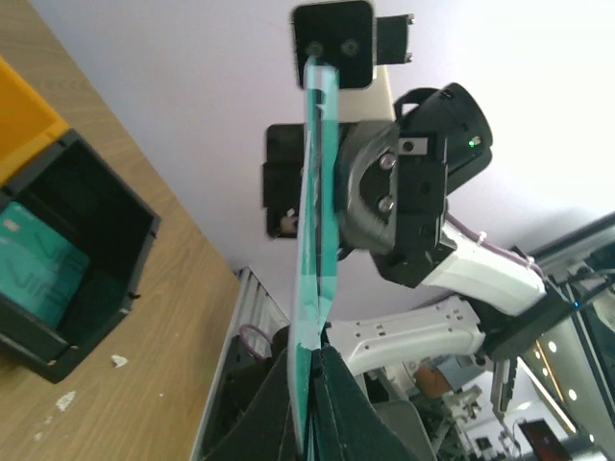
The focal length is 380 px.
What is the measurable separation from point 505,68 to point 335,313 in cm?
53.3

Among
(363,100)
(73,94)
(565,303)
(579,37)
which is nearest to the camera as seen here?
(363,100)

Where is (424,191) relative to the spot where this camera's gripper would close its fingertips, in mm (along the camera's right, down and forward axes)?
(66, -58, 118)

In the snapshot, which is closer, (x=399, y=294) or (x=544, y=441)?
(x=399, y=294)

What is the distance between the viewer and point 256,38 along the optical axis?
1.946ft

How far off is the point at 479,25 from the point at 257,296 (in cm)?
59.8

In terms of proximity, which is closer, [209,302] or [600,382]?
[209,302]

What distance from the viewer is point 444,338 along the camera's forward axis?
0.45 metres

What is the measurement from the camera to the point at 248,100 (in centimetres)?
62.7

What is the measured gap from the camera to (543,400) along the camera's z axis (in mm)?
3162

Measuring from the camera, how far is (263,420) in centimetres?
6.0

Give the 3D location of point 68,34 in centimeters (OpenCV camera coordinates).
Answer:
(-37.3, -31.6, 58.7)

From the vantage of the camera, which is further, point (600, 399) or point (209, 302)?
point (600, 399)

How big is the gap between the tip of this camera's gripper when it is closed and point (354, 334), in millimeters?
377

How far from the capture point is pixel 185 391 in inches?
16.74

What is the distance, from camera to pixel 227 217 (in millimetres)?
707

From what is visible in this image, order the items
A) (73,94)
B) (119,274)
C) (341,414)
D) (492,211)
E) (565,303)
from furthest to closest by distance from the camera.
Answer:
(492,211) → (73,94) → (565,303) → (119,274) → (341,414)

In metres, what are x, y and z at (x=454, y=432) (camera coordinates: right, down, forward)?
(1.423, 1.907, 3.592)

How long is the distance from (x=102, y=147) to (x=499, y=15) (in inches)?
24.28

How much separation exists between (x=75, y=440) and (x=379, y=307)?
590 millimetres

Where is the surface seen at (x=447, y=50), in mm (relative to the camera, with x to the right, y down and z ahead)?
(223, -291, 591)

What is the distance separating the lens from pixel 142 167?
59.0cm

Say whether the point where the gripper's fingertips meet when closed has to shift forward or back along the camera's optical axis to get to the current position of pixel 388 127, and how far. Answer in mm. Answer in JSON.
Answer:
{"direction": "forward", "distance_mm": 86}

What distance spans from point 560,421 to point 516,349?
11.055 ft

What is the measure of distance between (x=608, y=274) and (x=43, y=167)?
90.6cm

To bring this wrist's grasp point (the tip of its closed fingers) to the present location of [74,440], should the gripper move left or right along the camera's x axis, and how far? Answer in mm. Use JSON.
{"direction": "left", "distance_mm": 178}

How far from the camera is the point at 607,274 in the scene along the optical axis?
2.364 feet
